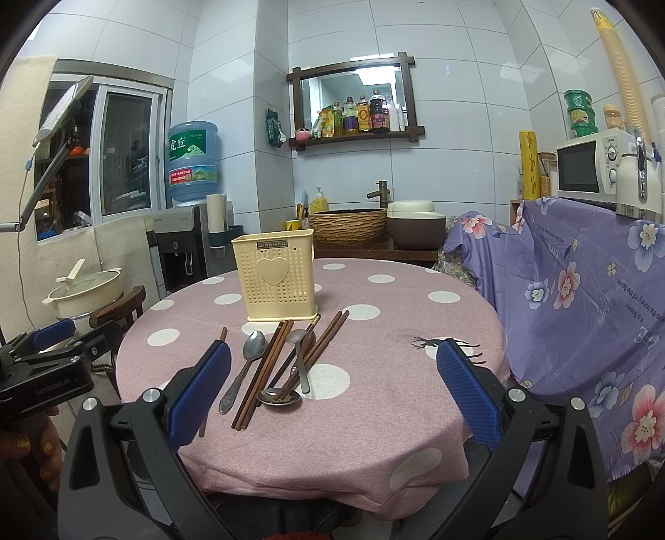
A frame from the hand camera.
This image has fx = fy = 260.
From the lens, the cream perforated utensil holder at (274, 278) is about 0.433 meters away.
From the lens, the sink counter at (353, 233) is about 1.044 meters away.
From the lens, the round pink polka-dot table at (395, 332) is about 0.390 meters away.
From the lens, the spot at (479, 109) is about 1.049 meters away.
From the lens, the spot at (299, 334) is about 0.384 meters away.
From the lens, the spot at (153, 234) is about 1.035 meters away.
